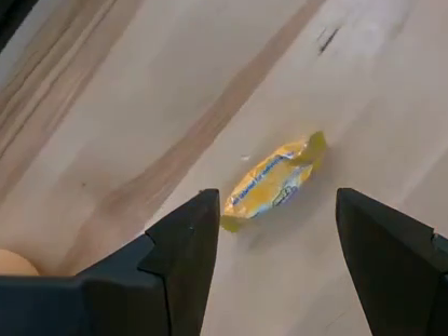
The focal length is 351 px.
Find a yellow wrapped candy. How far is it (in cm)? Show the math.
Position in the image: (272, 178)
Endpoints: (259, 161), (287, 199)
Apparent size = √((287 - 259)² + (199 - 161)²) = 47 px
Physical size ≈ 2.0 cm
Depth = focal length × physical size / apparent size = 351 × 2.0 / 47 = 14.9 cm
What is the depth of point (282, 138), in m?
0.159
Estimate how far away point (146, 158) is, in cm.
15.8
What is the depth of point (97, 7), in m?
0.148
